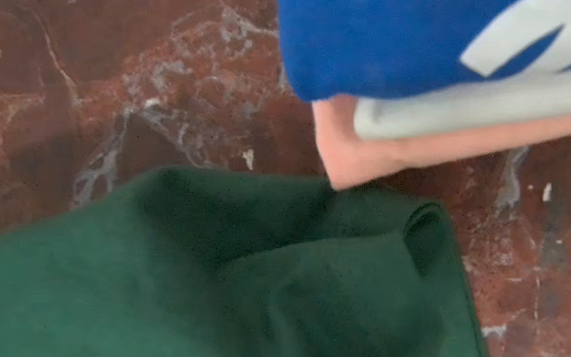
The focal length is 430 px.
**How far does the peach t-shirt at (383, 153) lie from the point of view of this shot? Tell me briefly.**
122 millimeters, roughly.

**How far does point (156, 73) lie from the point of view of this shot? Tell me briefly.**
I'd estimate 171 millimeters.

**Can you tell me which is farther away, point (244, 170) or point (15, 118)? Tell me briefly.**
Point (15, 118) is the farther one.

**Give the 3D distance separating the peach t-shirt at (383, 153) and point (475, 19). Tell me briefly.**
Around 54 millimeters.

